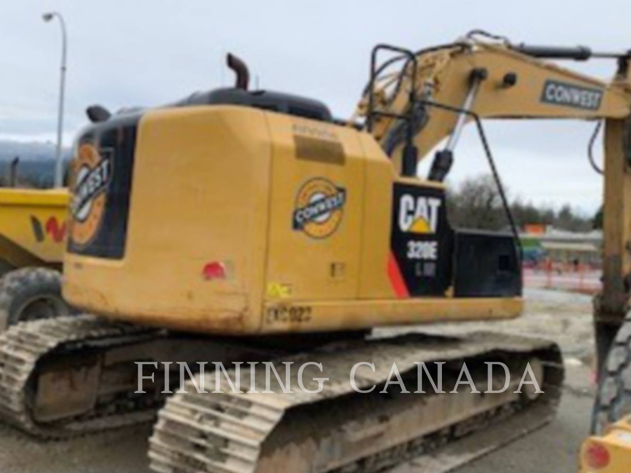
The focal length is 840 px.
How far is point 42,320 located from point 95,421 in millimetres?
886

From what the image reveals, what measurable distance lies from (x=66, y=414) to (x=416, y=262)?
280 cm

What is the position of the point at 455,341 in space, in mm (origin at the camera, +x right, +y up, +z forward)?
(1068, -799, 6368)

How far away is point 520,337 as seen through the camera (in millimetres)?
7154

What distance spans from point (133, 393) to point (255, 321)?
2.35m

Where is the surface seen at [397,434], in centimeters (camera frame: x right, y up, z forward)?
(55, -132, 558)

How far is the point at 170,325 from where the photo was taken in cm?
495

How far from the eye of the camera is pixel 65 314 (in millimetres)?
8894

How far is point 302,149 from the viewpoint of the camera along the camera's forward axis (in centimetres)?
496

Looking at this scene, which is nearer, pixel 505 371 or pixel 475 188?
pixel 505 371

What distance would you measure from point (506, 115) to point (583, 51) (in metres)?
1.21

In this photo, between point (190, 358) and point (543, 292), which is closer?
point (190, 358)

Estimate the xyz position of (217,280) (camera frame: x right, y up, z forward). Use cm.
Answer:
(-56, -25, 475)

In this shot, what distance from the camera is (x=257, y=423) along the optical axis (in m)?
4.23

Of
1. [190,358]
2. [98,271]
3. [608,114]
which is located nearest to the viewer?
[98,271]

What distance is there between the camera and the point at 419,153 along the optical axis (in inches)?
244

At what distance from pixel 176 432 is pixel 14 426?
2251 mm

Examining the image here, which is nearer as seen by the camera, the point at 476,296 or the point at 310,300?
the point at 310,300

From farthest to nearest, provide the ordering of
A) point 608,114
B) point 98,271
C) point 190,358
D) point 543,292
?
point 543,292 > point 608,114 > point 190,358 > point 98,271

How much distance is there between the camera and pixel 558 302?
18887mm

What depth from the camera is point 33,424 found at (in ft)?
19.4

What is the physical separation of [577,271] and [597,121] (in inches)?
1069

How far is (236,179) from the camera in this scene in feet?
15.5
